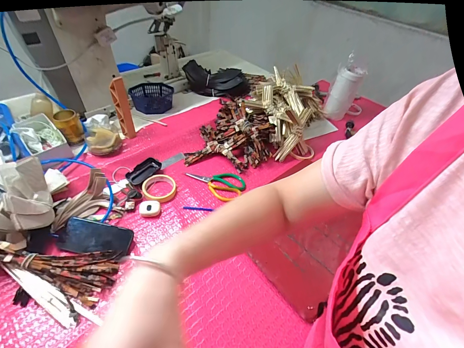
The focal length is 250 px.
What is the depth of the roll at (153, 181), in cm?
70.6
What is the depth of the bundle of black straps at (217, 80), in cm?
101.2
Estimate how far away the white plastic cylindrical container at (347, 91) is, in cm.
99.5
